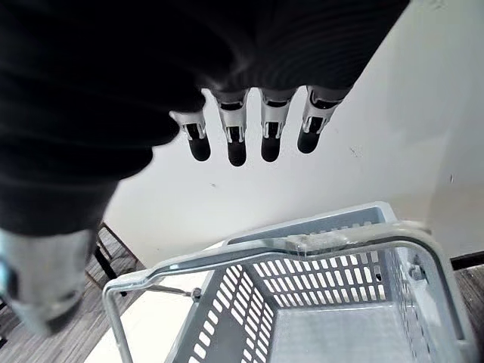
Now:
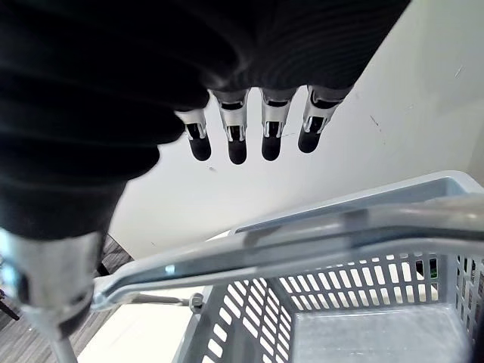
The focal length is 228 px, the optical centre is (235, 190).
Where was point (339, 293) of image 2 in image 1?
[310, 293]
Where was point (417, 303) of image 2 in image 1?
[370, 302]
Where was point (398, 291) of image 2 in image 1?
[354, 291]
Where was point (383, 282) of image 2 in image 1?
[342, 284]
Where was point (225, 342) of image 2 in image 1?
[216, 325]
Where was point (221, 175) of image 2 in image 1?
[219, 191]
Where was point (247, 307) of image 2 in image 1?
[235, 301]
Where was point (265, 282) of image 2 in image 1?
[251, 282]
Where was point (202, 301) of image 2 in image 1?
[200, 293]
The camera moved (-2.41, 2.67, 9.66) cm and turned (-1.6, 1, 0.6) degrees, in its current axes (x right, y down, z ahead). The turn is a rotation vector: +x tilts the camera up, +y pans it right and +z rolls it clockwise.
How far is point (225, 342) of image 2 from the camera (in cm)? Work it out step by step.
Match in image 1: (216, 325)
Lens distortion: small
Without the rotation = (216, 325) rotated by (1.6, -1, -0.6) degrees = (214, 317)
Shift in y = 317 − 342 = -25 px
Pixels from centre = 317 − 190 = 127 px
Depth = (focal length × move down − pixels from centre × move ahead) / shift = (228 × 2.67 − 127 × 9.66) / (-25) = (608.76 − 1226.82) / (-25) = -618.06 / (-25) = 24.7 cm
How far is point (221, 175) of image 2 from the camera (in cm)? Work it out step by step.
Match in image 1: (219, 191)
Lens distortion: small
Without the rotation = (219, 191) rotated by (1.6, -1, -0.6) degrees = (215, 185)
Shift in y = 185 − 175 = 10 px
Pixels from centre = 185 − 190 = -5 px
Depth = (focal length × move down − pixels from centre × move ahead) / shift = (228 × 2.67 − (-5) × 9.66) / 10 = (608.76 − (-48.3)) / 10 = 657.06 / 10 = 65.7 cm
